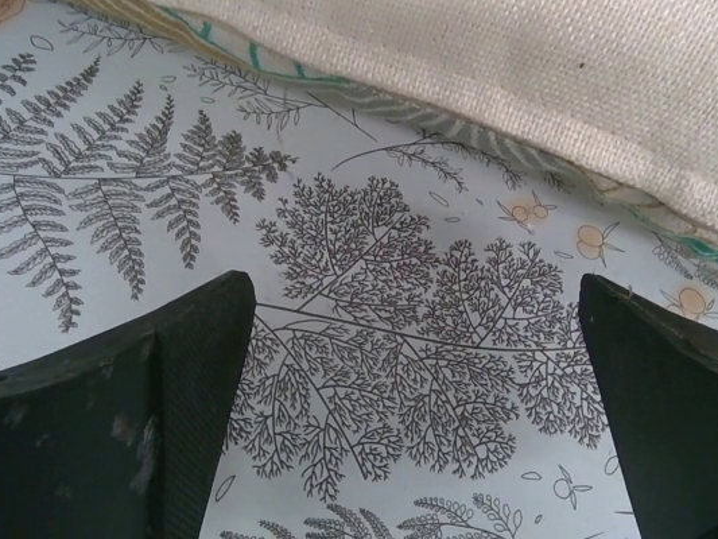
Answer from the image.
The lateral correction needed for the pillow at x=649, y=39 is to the right.
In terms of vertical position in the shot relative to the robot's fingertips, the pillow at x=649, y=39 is further up.
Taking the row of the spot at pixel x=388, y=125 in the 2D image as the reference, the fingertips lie below it.
